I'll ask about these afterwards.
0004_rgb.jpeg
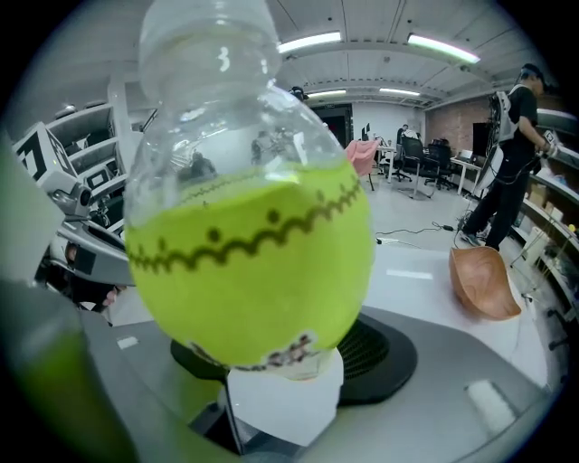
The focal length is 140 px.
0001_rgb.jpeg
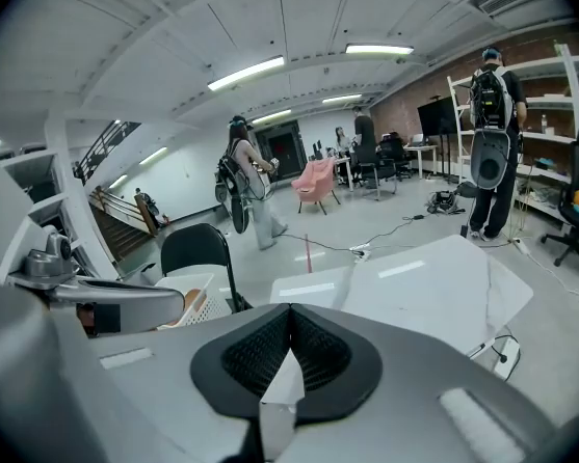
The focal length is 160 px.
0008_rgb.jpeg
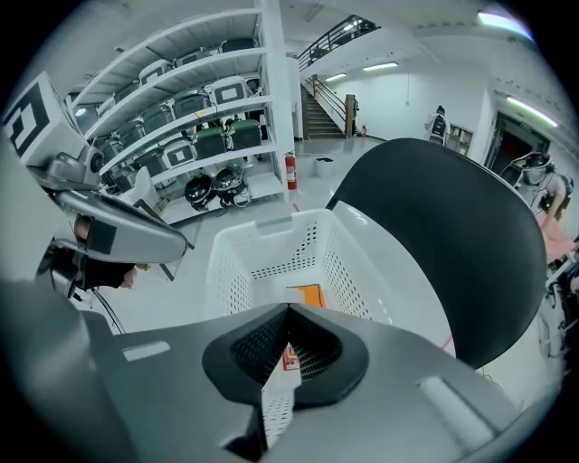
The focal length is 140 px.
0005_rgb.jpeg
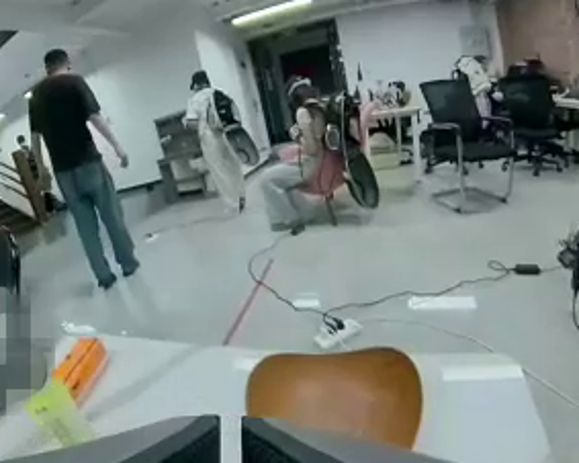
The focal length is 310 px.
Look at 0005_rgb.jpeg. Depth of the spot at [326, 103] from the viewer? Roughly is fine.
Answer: 2.1m.
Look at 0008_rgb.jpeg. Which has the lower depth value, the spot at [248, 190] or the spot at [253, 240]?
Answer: The spot at [253, 240].
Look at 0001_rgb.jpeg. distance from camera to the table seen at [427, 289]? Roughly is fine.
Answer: 0.4m.
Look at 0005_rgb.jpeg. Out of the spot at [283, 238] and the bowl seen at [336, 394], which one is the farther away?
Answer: The spot at [283, 238].
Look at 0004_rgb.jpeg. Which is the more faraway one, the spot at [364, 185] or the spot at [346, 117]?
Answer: The spot at [346, 117].
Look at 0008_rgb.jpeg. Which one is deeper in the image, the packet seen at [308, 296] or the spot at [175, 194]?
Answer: The spot at [175, 194].
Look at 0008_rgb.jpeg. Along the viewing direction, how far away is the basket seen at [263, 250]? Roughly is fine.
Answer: 0.3m.
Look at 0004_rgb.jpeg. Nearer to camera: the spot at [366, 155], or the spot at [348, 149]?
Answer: The spot at [366, 155].
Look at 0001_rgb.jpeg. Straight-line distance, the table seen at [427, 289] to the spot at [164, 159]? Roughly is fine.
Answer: 6.1m.
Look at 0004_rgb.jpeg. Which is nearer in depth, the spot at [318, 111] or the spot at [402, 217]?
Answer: The spot at [402, 217].
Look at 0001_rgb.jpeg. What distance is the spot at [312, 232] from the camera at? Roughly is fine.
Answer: 2.1m.
